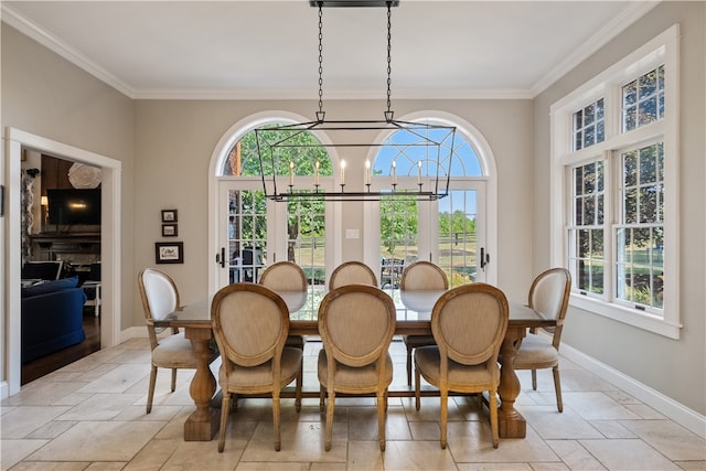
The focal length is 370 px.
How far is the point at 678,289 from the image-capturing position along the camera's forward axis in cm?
244

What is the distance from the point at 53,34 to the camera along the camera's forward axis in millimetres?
3158

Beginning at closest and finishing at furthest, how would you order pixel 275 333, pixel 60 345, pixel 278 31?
pixel 275 333, pixel 278 31, pixel 60 345

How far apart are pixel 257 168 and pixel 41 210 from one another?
506 cm

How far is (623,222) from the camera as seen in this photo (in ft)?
10.2

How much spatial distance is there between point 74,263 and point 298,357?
635 cm

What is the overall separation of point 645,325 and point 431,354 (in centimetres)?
168

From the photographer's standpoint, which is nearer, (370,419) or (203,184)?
(370,419)

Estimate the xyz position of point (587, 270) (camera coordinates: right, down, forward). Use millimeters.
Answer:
(2316, 349, 3621)

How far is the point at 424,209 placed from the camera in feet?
14.8

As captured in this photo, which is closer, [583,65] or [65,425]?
[65,425]

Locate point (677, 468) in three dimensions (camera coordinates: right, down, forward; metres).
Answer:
(1.73, 1.24, 1.96)

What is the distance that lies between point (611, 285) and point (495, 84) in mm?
2498

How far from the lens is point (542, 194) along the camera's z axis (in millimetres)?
4250

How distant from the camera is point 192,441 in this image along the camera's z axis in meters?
2.21

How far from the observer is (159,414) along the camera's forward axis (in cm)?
254

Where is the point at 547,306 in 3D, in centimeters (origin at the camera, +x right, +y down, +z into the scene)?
(145, 53, 273)

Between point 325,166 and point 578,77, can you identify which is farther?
point 325,166

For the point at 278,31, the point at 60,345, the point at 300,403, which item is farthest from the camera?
the point at 60,345

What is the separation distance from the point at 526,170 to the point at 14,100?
5.05 metres

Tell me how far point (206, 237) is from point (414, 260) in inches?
101

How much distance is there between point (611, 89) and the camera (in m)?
3.17

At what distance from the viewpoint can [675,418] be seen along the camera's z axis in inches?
95.8
